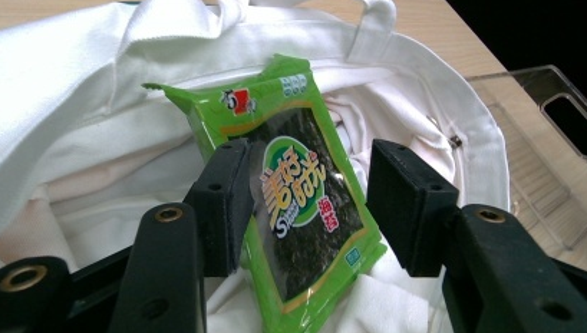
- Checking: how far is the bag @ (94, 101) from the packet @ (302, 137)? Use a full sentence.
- As the crow flies, the bag @ (94, 101) to the packet @ (302, 137) is 10.8 centimetres.
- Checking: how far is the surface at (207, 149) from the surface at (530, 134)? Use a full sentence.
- As the crow flies, the surface at (207, 149) to the surface at (530, 134) is 48.8 centimetres.
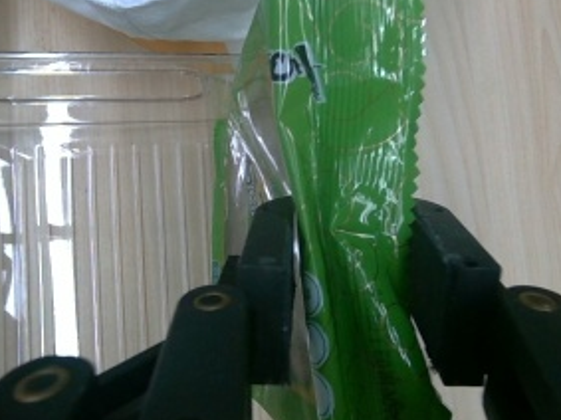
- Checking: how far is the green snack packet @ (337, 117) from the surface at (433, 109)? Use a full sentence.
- As the crow flies, the green snack packet @ (337, 117) to the surface at (433, 109) is 17.5 centimetres.
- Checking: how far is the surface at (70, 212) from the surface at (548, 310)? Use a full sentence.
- As the crow flies, the surface at (70, 212) to the surface at (548, 310) is 20.3 centimetres.
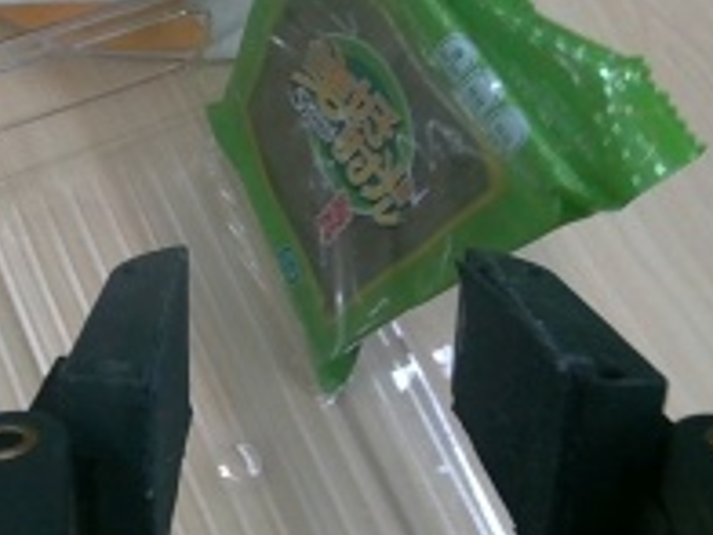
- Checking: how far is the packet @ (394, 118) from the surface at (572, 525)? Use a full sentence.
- As the crow flies, the packet @ (394, 118) to the surface at (572, 525) is 14.0 centimetres.
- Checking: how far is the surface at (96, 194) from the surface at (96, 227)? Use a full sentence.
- As the crow flies, the surface at (96, 194) to the surface at (96, 227) is 1.3 centimetres.
